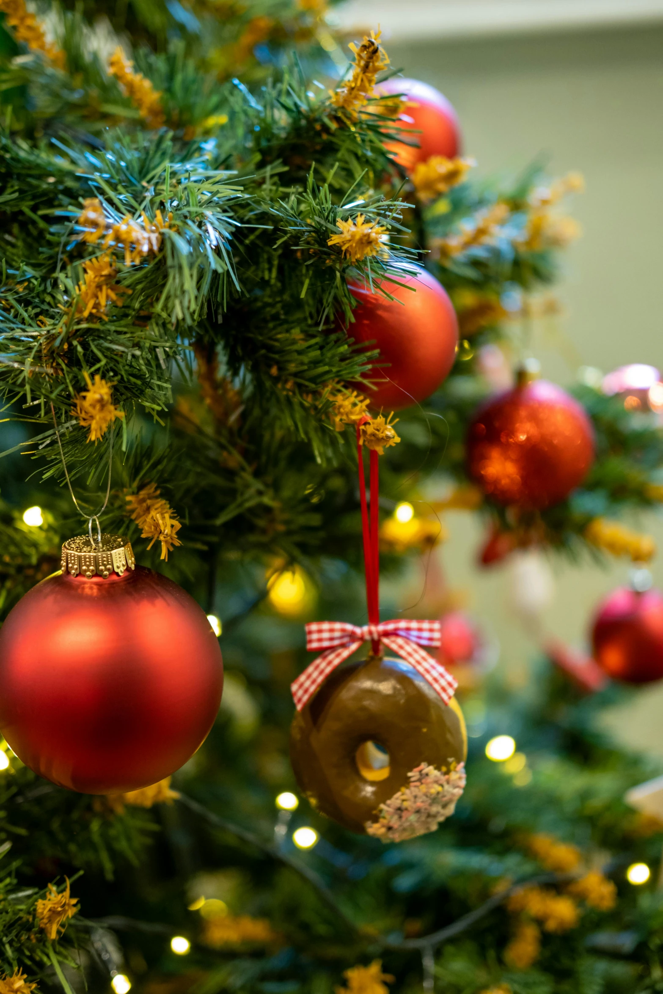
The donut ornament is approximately 0.060 m in width.
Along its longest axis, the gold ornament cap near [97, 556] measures 0.024 m.
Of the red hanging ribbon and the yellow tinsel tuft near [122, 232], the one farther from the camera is the red hanging ribbon.
